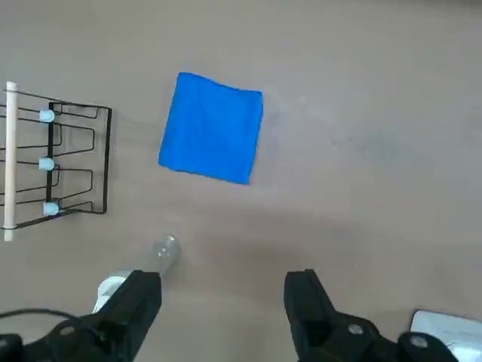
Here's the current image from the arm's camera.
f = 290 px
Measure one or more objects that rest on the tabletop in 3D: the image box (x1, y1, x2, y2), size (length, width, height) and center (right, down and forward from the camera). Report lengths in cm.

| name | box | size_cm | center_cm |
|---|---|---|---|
| blue cloth | [158, 73, 263, 184] | [18.7, 18.4, 2.1] | [-5.6, -10.0, 58.5] |

